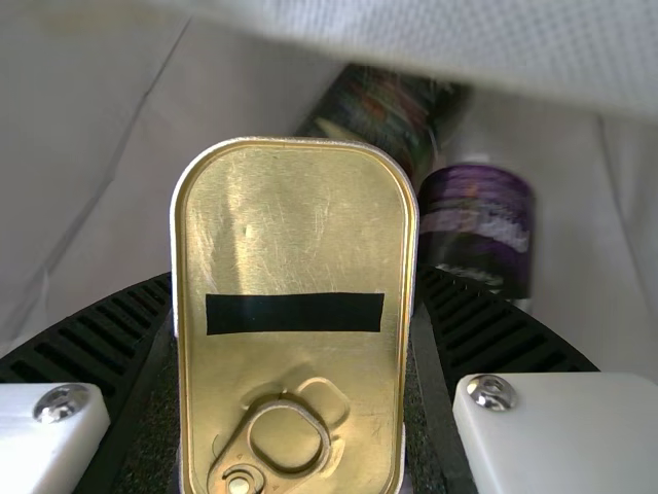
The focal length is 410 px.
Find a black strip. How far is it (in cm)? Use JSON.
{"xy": [231, 314], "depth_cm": 9.2}
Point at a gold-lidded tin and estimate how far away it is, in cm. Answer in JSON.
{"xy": [295, 231], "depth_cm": 9.2}
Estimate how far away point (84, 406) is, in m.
0.061
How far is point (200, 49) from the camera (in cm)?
24.5
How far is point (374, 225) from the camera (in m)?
0.093
